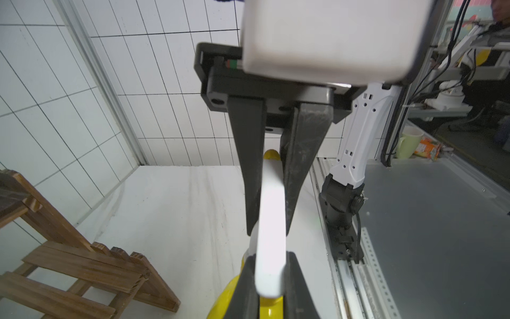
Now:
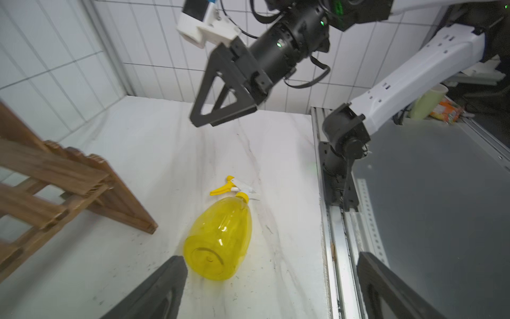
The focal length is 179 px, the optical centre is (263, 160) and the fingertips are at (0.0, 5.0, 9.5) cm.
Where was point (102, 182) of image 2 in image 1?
[142, 276]
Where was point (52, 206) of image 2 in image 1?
[103, 308]
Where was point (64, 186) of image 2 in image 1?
[110, 286]
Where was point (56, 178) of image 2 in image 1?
[103, 278]
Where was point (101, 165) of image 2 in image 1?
[141, 262]
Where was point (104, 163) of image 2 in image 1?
[144, 259]
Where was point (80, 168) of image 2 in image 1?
[121, 264]
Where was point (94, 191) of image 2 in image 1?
[135, 286]
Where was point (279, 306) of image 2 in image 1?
out of view
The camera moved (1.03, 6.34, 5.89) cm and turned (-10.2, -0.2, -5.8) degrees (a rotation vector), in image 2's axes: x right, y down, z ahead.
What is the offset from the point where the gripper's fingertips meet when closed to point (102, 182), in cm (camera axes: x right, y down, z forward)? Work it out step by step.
In image 1: (142, 276)
Lens distortion: small
Corrected for the turn = (142, 276) rotated by (10.2, 0.2, 5.8) degrees = (144, 224)
Disparity in x = 144 - 102 = 42 px
Pixels from centre = 144 - 263 = -119 px
Depth = (focal length * move right - pixels from centre * move ahead) / disparity = (179 * 1.03 - (-119) * 5.89) / 42 = (184.37 - (-700.91)) / 42 = 885.28 / 42 = 21.1 cm
Right of the camera ≈ -19.1 cm
Down from the camera ≈ 2.4 cm
Offset = (right, down, depth) - fingertips = (-19.1, 2.4, 21.1) - (0.0, 5.0, 9.5) = (-19.1, -2.6, 11.6) cm
Between the fingers? no
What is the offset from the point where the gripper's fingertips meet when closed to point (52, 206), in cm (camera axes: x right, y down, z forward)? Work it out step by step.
In image 1: (103, 308)
Lens distortion: small
Corrected for the turn = (103, 308) rotated by (10.2, 0.2, 5.8) degrees = (110, 246)
Disparity in x = 110 - 52 = 58 px
Pixels from centre = 110 - 263 = -153 px
Depth = (focal length * move right - pixels from centre * move ahead) / disparity = (179 * 1.03 - (-153) * 5.89) / 58 = (184.37 - (-901.17)) / 58 = 1085.54 / 58 = 18.7 cm
Right of the camera ≈ -22.2 cm
Down from the camera ≈ 4.4 cm
Offset = (right, down, depth) - fingertips = (-22.2, 4.4, 18.7) - (0.0, 5.0, 9.5) = (-22.2, -0.6, 9.2) cm
Between the fingers? no
